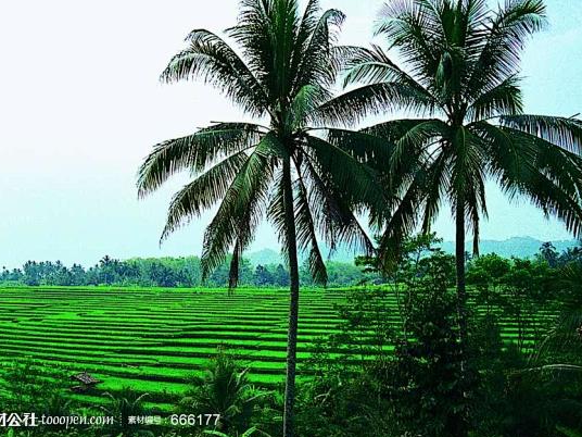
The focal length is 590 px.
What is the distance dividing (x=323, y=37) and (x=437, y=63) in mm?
2385

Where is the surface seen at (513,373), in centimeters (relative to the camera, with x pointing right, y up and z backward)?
(451, -314, -1209)

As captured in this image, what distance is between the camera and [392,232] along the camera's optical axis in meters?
12.0

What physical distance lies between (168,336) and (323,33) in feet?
95.6

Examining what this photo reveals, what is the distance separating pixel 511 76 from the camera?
1190cm

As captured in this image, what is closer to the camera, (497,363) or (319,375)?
(497,363)

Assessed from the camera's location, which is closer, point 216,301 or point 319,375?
point 319,375

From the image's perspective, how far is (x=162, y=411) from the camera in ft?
69.3

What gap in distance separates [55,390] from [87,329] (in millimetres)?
18806

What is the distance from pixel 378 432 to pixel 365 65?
6.84 meters

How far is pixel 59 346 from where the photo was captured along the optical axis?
114 ft

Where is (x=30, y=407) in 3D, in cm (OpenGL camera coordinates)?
(-860, -623, -1960)

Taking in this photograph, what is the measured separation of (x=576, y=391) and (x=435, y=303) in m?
8.85

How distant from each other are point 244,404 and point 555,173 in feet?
31.9

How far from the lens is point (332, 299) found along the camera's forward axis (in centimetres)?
5338

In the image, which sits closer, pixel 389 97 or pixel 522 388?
pixel 389 97

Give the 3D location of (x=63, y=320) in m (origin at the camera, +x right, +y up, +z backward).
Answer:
(-17.36, -7.75, -45.27)

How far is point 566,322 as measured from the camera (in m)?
9.08

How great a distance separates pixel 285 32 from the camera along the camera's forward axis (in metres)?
11.2

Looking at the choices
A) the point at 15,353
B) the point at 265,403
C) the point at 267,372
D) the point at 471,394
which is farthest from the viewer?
the point at 15,353

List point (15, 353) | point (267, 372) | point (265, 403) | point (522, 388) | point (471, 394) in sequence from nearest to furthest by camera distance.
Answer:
point (471, 394), point (522, 388), point (265, 403), point (267, 372), point (15, 353)

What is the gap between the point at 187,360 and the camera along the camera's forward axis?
3038cm

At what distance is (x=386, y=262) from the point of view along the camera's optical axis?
1246 centimetres
